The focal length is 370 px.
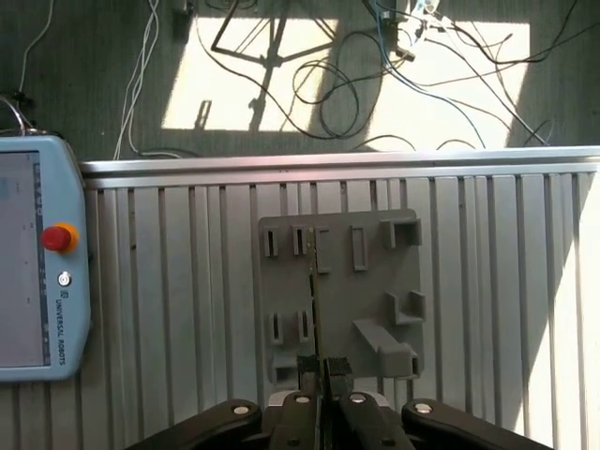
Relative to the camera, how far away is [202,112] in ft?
4.333

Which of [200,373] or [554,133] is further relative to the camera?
[554,133]

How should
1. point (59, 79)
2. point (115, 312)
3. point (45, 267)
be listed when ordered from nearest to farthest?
point (45, 267), point (115, 312), point (59, 79)

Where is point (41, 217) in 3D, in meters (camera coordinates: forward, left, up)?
(0.444, 0.310, 0.016)

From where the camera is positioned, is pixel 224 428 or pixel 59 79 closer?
pixel 224 428

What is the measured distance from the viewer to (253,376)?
48.7 cm

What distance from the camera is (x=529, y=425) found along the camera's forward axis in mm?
495

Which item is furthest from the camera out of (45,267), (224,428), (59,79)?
(59,79)

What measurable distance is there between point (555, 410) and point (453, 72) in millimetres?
1199

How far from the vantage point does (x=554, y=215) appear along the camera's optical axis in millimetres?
498

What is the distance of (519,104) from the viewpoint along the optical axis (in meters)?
1.356

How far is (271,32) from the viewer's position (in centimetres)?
132.0

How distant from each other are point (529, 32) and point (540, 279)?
4.214 feet

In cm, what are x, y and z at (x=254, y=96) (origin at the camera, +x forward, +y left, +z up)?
(132.5, 15.7, 48.1)

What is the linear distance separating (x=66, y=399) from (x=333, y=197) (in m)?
0.438

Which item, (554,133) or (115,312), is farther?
(554,133)

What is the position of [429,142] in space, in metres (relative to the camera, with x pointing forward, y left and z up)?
(1.352, -0.480, 0.320)

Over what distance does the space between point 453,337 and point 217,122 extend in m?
1.100

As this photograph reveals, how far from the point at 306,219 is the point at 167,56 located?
1136 mm

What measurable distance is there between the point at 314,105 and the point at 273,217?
37.81 inches

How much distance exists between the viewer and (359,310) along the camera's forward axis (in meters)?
0.484

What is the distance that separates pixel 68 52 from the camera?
131.4cm

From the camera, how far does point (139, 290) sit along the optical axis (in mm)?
483
